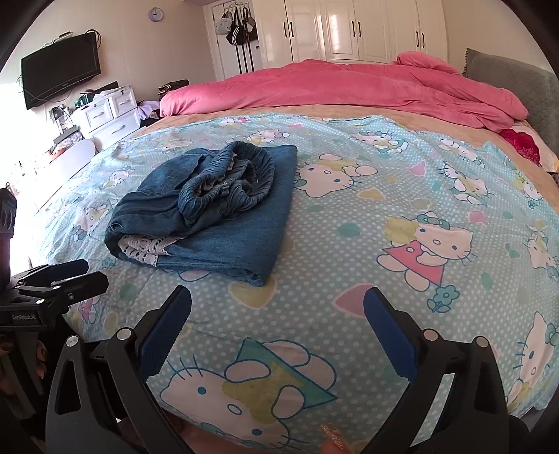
How far away does the spot at <312, 374> sit from the point where this was shot? Give it in cm. No need to be exact. Reply in plain English.
Along the camera's viewing axis, the spot at <312, 374> is 11 centimeters out.
How far away does the spot at <150, 184> sit from the point where this was shot? Give it in cm. No need to be exact. Reply in plain English.
Along the camera's viewing axis, the spot at <150, 184> is 21 centimeters out.
How far away does the spot at <327, 66> sit from the point where this was shot? Give it in cm. No need to be exact. Reply in plain English.
Along the camera's viewing axis, the spot at <327, 66> is 84 centimeters out.
How far away does the spot at <162, 165> sit from the point where this was shot? Give it in cm. No need to be exact. Reply in plain English.
Along the camera's viewing axis, the spot at <162, 165> is 25 centimeters out.
How far away does the spot at <153, 239> sit from the point where this was shot? Give it in cm. No need to be exact. Reply in plain English.
Along the camera's viewing axis, the spot at <153, 239> is 18 centimeters out.
How far away does the spot at <425, 235> sit from the point where this was shot? Give it in cm. No need to be exact. Reply in plain English.
Along the camera's viewing axis, the spot at <425, 235> is 17 centimeters out.
Estimate the distance between the camera and the spot at <233, 116>. Give it in cm. No need to be exact. Reply in plain English.
In this image, the depth of the spot at <233, 116> is roughly 54 centimeters.
Q: distance between the spot at <425, 235> and the spot at <153, 239>? Give it in cm. No need to be exact. Reply in plain English.
The segment joining the spot at <425, 235> and the spot at <153, 239> has a length of 25 centimeters.
